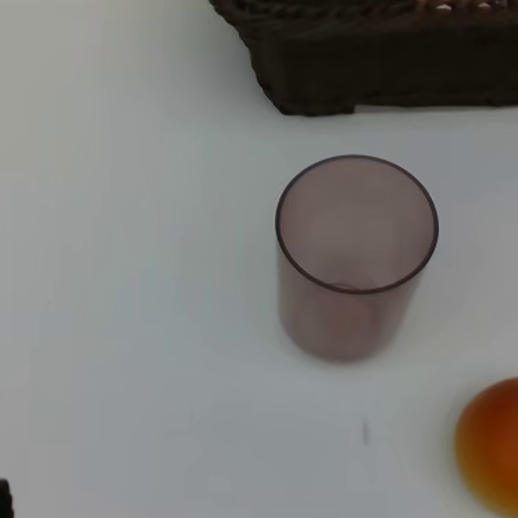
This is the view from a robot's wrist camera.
Question: Would cropping away the right half of this picture keep the cup in view?
Answer: no

Question: Which way should I slide the picture under the crop box to centre the cup, right or left?
Answer: left

